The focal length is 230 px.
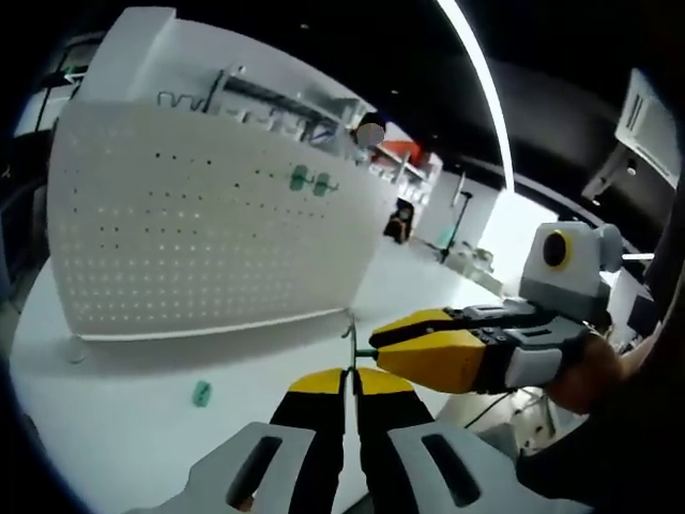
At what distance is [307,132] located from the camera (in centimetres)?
271.9

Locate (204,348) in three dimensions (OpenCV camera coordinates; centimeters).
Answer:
(-25.5, 15.7, 33.2)

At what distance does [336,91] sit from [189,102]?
2040 millimetres

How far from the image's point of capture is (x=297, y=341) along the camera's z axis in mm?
461

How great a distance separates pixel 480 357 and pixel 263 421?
317 millimetres

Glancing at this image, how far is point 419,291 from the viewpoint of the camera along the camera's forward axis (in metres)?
1.025

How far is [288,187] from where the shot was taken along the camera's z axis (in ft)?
1.166

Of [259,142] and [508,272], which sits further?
[508,272]

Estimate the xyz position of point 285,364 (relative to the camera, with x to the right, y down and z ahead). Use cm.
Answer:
(-11.4, 19.3, 38.6)

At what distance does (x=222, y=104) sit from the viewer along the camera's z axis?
141.0 cm

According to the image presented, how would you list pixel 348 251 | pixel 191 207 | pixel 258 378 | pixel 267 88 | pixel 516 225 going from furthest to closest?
pixel 516 225
pixel 267 88
pixel 348 251
pixel 258 378
pixel 191 207

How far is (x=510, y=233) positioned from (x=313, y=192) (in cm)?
560.6

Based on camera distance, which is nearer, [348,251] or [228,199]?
[228,199]

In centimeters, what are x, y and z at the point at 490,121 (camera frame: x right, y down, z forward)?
(219.3, -212.3, 244.1)

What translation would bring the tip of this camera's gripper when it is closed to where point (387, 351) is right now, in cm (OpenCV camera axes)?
(2.1, -1.1, -3.1)

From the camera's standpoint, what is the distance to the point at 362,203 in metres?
0.496

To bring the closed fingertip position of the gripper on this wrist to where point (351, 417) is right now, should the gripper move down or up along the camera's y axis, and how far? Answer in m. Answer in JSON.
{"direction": "down", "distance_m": 0.212}

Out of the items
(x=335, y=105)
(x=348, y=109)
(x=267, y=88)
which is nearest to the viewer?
(x=267, y=88)

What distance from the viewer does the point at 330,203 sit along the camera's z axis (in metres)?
0.434

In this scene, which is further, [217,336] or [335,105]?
[335,105]

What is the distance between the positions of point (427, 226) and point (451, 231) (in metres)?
3.039

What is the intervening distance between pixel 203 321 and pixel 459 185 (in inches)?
84.12

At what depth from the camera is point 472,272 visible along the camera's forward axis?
9.703 feet

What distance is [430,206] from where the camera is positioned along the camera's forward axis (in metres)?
5.101

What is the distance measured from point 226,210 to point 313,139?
9.731 feet

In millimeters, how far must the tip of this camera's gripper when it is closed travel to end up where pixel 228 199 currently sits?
280

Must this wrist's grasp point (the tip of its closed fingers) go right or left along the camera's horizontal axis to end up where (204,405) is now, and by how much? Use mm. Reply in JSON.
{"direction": "left", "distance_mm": 204}
